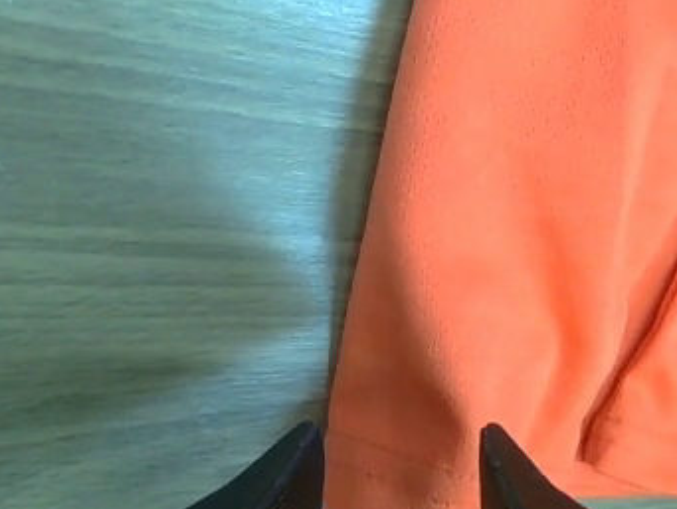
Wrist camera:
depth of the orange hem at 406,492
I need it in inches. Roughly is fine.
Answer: Maybe 7 in.
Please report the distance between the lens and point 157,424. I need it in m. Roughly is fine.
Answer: About 0.17 m from the camera.
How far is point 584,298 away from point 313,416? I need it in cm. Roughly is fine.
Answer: Looks like 7 cm.
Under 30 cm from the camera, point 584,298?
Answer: yes
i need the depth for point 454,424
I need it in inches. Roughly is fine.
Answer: Approximately 7 in.
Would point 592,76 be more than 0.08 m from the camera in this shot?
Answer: yes
